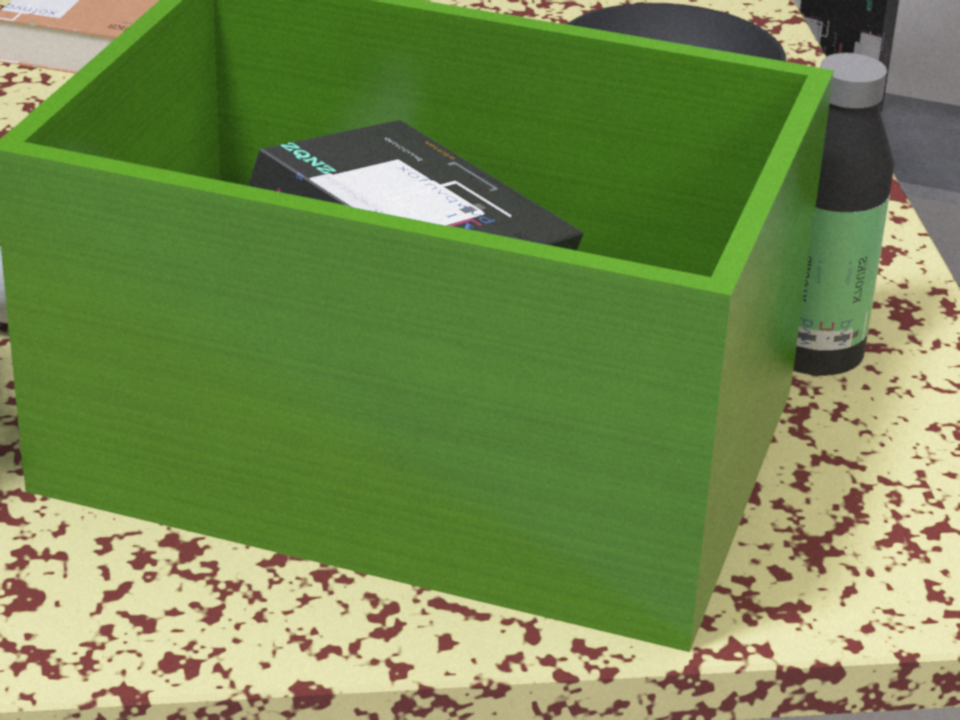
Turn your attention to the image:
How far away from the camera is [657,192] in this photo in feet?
3.25

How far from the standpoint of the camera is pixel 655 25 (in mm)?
1322

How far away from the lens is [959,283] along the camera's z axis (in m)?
2.76

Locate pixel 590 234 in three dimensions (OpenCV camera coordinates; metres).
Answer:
(0.052, -0.059, 1.012)

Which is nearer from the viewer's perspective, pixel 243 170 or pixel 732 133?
pixel 732 133

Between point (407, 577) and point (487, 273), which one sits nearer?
point (487, 273)

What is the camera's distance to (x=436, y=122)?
3.305 feet

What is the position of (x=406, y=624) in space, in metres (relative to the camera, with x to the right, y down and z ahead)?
(-0.030, 0.108, 0.883)

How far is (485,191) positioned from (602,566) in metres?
0.18

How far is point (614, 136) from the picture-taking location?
0.98 meters

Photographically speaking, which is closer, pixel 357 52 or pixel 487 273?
pixel 487 273

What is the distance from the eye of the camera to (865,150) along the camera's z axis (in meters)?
0.99

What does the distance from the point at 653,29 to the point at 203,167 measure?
15.15 inches

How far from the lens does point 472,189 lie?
948mm

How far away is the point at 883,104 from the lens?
219.8cm

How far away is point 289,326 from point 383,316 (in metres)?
0.04

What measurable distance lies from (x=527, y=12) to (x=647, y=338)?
0.62 m

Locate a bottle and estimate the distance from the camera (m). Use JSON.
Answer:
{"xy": [846, 221], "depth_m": 0.999}
